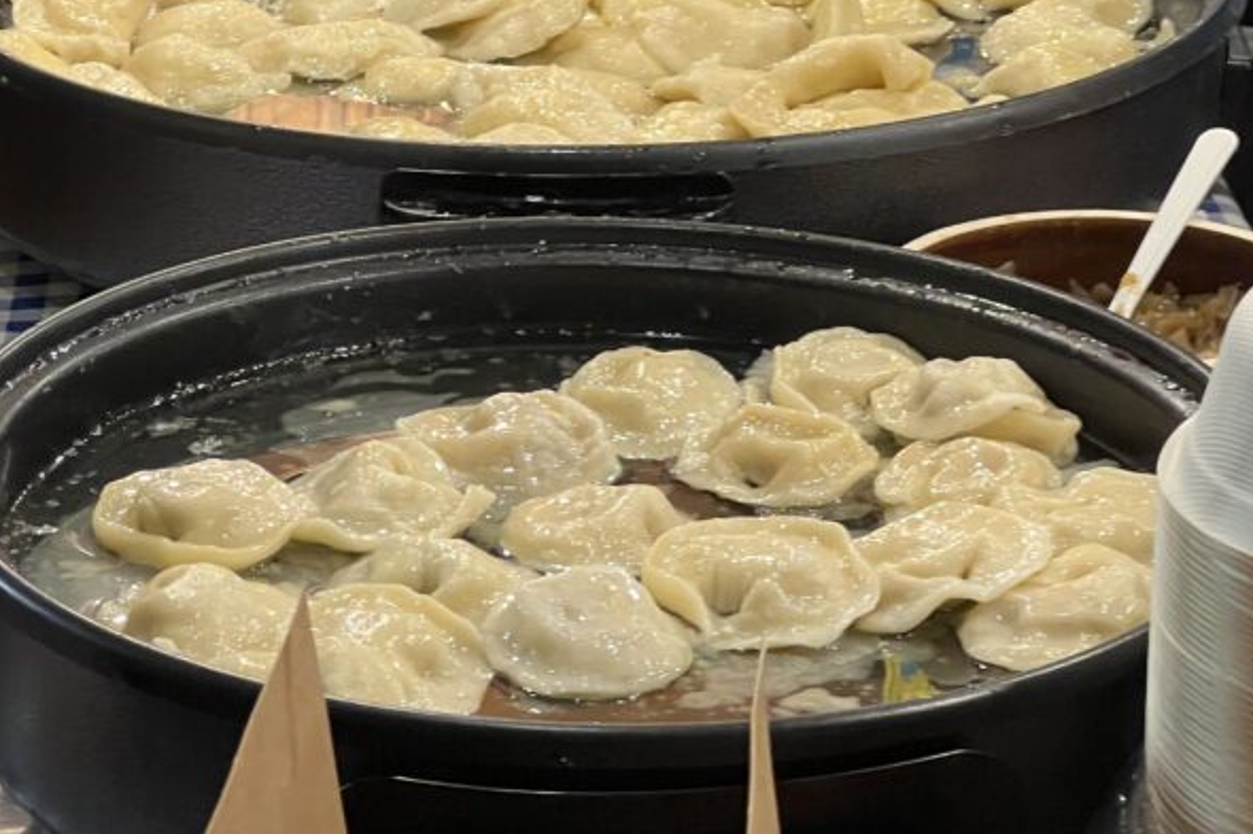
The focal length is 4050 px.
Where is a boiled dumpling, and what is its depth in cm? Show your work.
Position in the image: (761, 582)
Opposite edges: (646, 574), (876, 588)
Apparent span = √((876 - 646)² + (588 - 574)²) = 230 px
Real span ≈ 7.5 cm
Distance from the camera = focal length × real span / apparent span = 4050 × 7.5 / 230 = 132.1 cm
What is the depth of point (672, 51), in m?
1.670
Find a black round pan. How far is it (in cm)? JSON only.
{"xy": [856, 177], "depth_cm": 145.4}
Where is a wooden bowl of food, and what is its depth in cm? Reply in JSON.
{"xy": [1107, 255], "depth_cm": 145.9}
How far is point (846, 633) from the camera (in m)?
1.293
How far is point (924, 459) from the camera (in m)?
1.355
